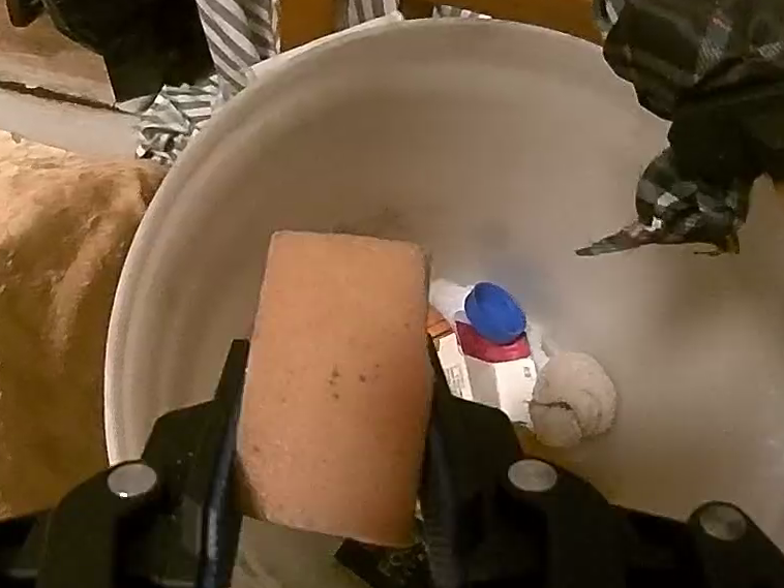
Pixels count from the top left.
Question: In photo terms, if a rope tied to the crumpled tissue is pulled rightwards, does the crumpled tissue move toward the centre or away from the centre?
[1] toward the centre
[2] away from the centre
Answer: 2

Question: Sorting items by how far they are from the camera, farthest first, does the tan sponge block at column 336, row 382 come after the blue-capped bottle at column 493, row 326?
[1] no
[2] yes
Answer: 2

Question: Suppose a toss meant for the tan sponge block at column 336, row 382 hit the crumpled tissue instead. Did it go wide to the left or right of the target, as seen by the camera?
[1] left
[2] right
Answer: 2

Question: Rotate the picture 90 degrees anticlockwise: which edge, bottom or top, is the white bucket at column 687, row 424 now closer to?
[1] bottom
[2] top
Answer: 2

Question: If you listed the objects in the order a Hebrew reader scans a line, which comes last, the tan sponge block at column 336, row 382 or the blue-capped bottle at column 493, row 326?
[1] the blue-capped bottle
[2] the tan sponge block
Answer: 2

